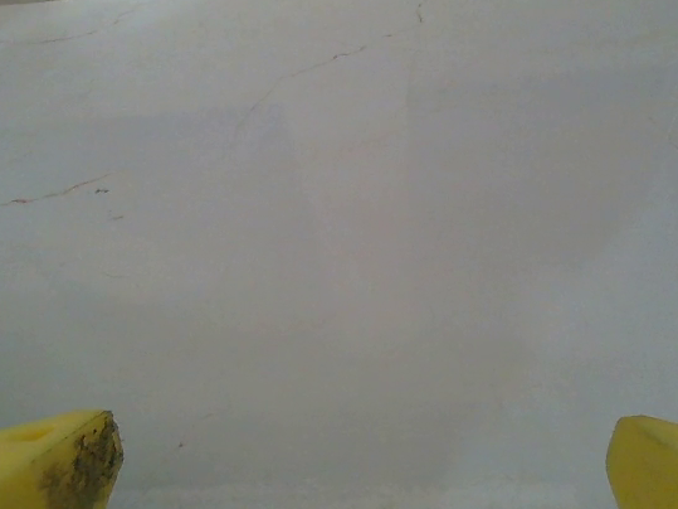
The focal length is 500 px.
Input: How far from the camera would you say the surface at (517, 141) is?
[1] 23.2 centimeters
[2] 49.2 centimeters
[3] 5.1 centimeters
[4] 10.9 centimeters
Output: 1
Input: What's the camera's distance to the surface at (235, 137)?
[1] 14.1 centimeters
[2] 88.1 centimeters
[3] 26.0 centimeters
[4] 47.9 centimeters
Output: 3
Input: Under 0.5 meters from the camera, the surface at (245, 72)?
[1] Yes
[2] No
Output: 1
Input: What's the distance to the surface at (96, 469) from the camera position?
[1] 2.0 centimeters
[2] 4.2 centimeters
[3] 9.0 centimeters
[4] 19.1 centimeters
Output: 3
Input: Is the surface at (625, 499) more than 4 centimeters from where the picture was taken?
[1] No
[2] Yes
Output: 2
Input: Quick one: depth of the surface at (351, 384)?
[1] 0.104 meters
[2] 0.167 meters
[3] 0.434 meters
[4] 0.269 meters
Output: 2
